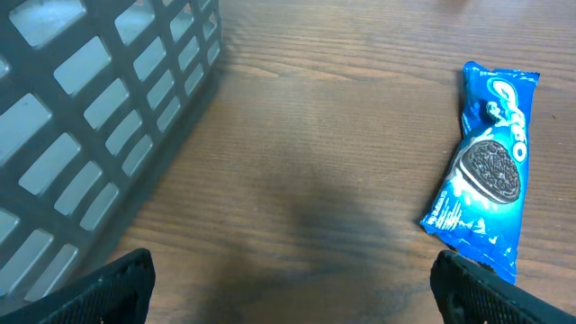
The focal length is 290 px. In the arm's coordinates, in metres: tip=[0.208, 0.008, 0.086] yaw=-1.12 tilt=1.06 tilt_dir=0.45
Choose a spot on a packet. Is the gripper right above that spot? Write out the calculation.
Packet: at (472, 219)
Where the gripper would land: (287, 311)
Offset right in the picture ≈ 0.119 m
Offset up in the picture ≈ 0.050 m
Picture right, in the arm's axes = (cos(yaw), sin(yaw)) = (cos(-1.12), sin(-1.12)) = (0.436, -0.900)
Picture up, in the arm's axes = (-sin(yaw), cos(yaw)) = (0.900, 0.436)
Move = offset right × picture right + offset up × picture up = 0.119 × (0.436, -0.900) + 0.050 × (0.900, 0.436) = (0.097, -0.085) m
Target = tip + move = (0.208, 0.008) + (0.097, -0.085) = (0.305, -0.077) m
Distance to move = √(0.097² + (-0.085)²) = 0.129 m
Lined up (within 0.02 m)? 0.129 ≥ 0.02, so no
